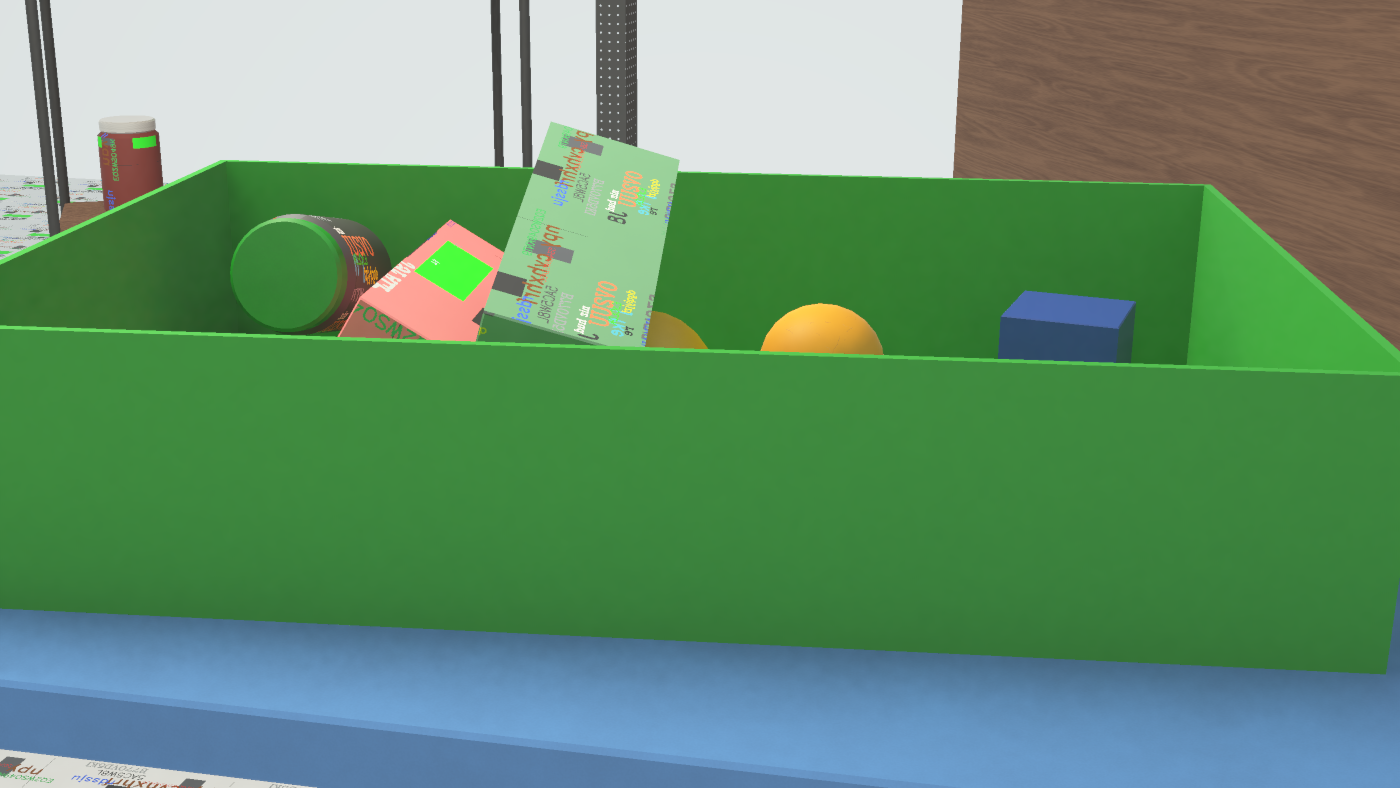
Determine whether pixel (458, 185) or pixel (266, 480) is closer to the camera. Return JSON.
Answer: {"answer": "pixel (266, 480)"}
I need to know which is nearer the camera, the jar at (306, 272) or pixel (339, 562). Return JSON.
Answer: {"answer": "pixel (339, 562)"}
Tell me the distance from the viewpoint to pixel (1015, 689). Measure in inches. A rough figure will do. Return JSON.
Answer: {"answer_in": 25}
